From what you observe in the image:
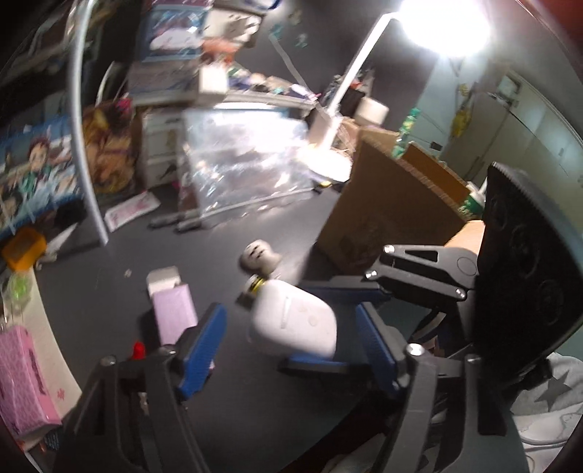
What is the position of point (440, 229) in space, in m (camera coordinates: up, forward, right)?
(0.015, 0.177, 0.142)

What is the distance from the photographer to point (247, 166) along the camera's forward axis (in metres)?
0.316

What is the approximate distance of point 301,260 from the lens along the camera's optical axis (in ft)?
0.998

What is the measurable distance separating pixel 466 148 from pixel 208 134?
2837 millimetres

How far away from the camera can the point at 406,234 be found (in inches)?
8.45

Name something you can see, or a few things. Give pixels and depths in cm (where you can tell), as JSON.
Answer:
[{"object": "pink tissue pack", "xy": [22, 378]}, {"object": "white pole", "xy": [78, 145]}, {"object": "yellow glue bottle", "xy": [251, 289]}, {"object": "clear plastic bag", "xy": [247, 167]}, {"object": "cardboard box", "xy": [386, 215], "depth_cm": 22.8}, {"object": "case", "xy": [293, 323], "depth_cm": 10.8}]

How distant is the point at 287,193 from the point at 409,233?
225mm

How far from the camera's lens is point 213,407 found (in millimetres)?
154

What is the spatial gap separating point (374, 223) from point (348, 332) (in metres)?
0.133

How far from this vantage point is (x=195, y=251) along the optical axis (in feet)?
0.857

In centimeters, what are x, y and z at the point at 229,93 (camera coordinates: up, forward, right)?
(22.8, 26.8, -9.2)

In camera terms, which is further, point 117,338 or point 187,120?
point 187,120

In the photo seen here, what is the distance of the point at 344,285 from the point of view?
0.131 m

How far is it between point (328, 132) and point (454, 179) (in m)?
0.311

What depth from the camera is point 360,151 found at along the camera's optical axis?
21.1 cm

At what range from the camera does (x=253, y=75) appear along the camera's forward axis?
13.92 inches

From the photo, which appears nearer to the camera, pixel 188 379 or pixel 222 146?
pixel 188 379

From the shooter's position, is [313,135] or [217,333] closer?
[217,333]
